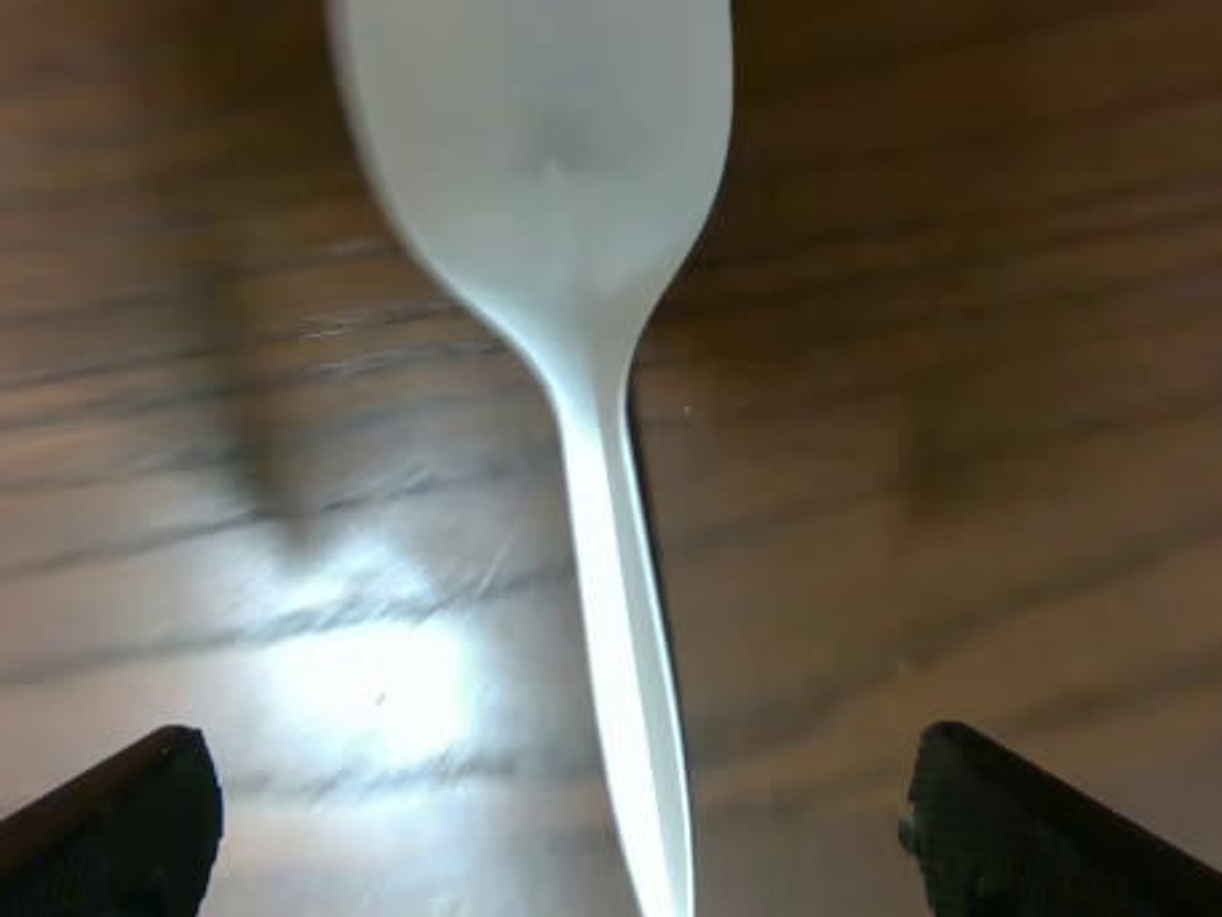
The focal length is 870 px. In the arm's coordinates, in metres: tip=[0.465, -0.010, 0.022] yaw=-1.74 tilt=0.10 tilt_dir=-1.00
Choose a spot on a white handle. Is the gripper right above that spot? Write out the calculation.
White handle: pixel (637, 707)
Going straight down, the gripper lands at: (532, 647)
Error right in the picture ~ 0.016 m
Error up in the picture ~ -0.010 m
Picture right, in the arm's axes = (cos(yaw), sin(yaw)) = (cos(-1.74), sin(-1.74)) = (-0.168, -0.986)
Picture up, in the arm's axes = (-sin(yaw), cos(yaw)) = (0.986, -0.168)
Move = error right * picture right + error up * picture up = 0.016 * (-0.168, -0.986) + (-0.010) * (0.986, -0.168) = (-0.013, -0.014) m
Target = tip + move = (0.465, -0.010) + (-0.013, -0.014) = (0.452, -0.024) m
Length of the move = sqrt((-0.013)**2 + (-0.014)**2) = 0.019 m
Lined up (within 0.02 m)? 0.019 < 0.02, so yes
